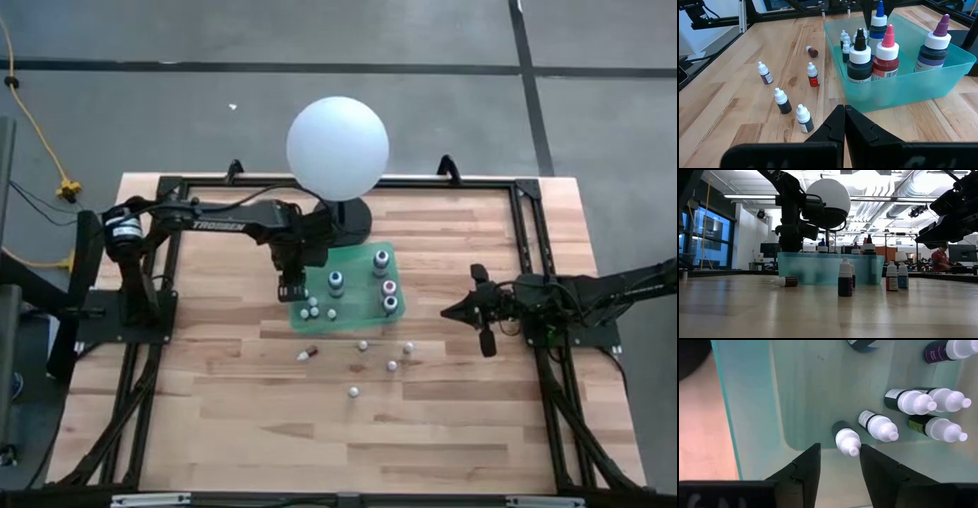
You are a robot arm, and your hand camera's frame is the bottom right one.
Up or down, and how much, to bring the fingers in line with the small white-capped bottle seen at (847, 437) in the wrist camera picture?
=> Up 0.010 m
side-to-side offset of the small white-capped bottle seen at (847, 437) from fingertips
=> Right 0.003 m
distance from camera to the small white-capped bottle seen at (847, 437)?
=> ~0.108 m
